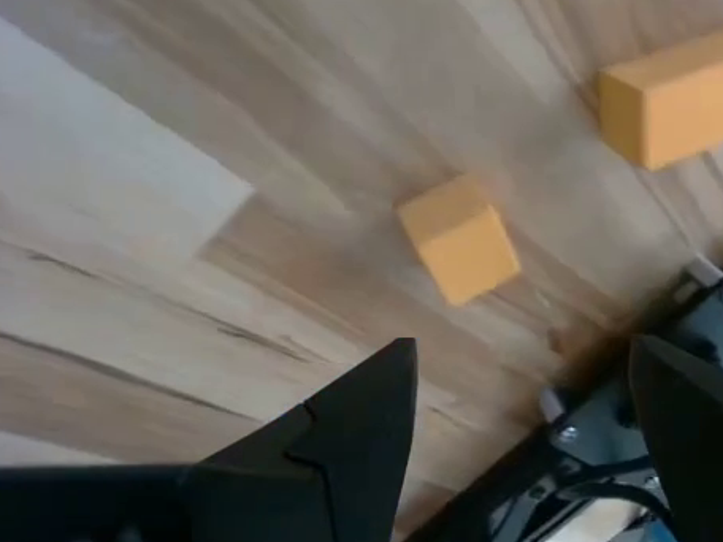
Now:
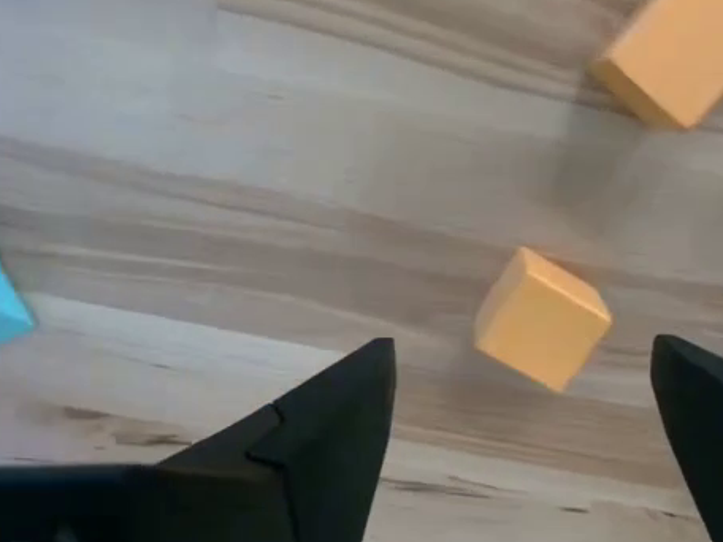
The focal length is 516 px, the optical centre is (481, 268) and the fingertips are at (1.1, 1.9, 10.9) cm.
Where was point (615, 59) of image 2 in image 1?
[649, 95]
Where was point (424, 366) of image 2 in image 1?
[323, 231]
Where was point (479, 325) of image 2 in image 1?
[411, 224]
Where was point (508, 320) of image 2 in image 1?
[454, 241]
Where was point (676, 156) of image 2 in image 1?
[599, 168]
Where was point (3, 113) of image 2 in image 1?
out of view
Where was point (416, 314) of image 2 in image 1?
[344, 181]
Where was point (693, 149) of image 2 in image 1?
[610, 168]
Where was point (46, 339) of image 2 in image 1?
out of view
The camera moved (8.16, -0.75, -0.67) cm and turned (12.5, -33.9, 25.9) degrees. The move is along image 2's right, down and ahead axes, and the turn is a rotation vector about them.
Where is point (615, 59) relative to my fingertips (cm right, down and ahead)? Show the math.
Same point in image 1: (649, 95)
Lens distortion: small
Without the rotation = (649, 95) rotated by (-12.5, 33.9, -25.9) degrees = (959, 12)
Parallax in x = 959 - 615 = 344 px
Pixels from centre = 959 - 481 = 478 px
Depth = (focal length · move right - pixels from centre · move ahead) / parallax = (516 · 8.16 - 478 · (-0.67)) / 344 = (4210.56 - (-320.26)) / 344 = 4530.82 / 344 = 13.2 cm
Right of the camera = (x - centre x) · depth / focal length = (615 - 481) · 13.2 / 516 = 3.4 cm
Down from the camera = (y - centre y) · depth / focal length = (59 - 268) · 13.2 / 516 = -5.3 cm
From the fingertips = (right, down, depth) - fingertips = (3.4, -5.3, 13.2) - (1.1, 1.9, 10.9) = (2.3, -7.2, 2.3) cm
Would the fingertips close on that exact spot? no
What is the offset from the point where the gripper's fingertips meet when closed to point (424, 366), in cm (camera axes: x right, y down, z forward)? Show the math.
Same point in image 1: (323, 231)
Lens distortion: small
Without the rotation = (323, 231) rotated by (-12.5, 33.9, -25.9) degrees = (654, 347)
Parallax in x = 654 - 424 = 230 px
Pixels from centre = 654 - 481 = 173 px
Depth = (focal length · move right - pixels from centre · move ahead) / parallax = (516 · 8.16 - 173 · (-0.67)) / 230 = (4210.56 - (-115.91)) / 230 = 4326.47 / 230 = 18.8 cm
Right of the camera = (x - centre x) · depth / focal length = (424 - 481) · 18.8 / 516 = -2.1 cm
Down from the camera = (y - centre y) · depth / focal length = (366 - 268) · 18.8 / 516 = 3.6 cm
From the fingertips = (right, down, depth) - fingertips = (-2.1, 3.6, 18.8) - (1.1, 1.9, 10.9) = (-3.2, 1.7, 7.9) cm
Would the fingertips close on that exact spot? no
